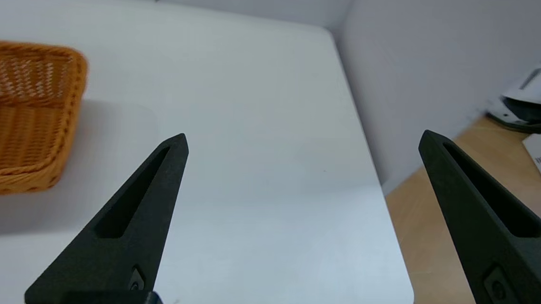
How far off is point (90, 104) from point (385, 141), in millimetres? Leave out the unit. 449
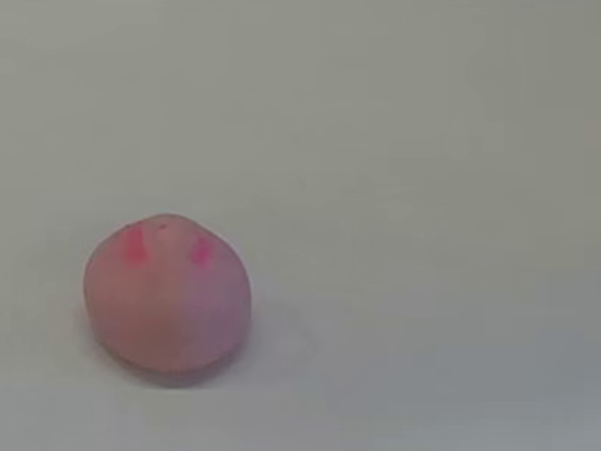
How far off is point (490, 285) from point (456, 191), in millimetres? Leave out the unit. 66
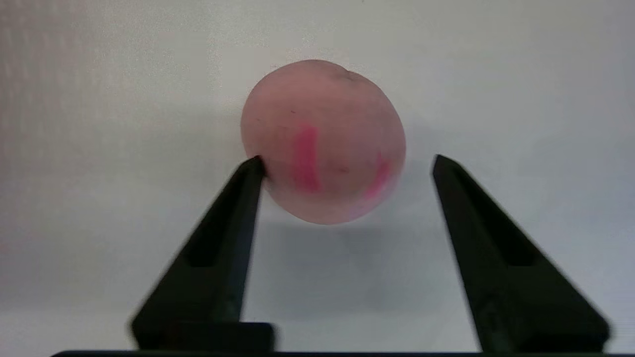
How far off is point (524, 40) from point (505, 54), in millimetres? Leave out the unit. 12
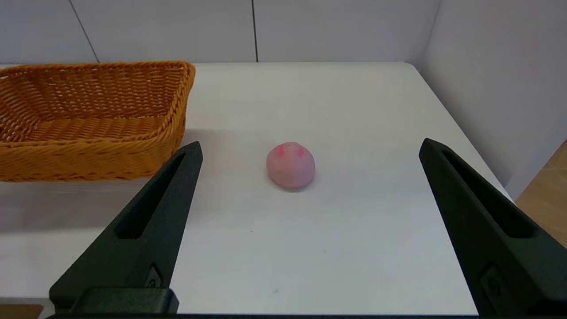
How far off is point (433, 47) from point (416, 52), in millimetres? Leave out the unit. 43
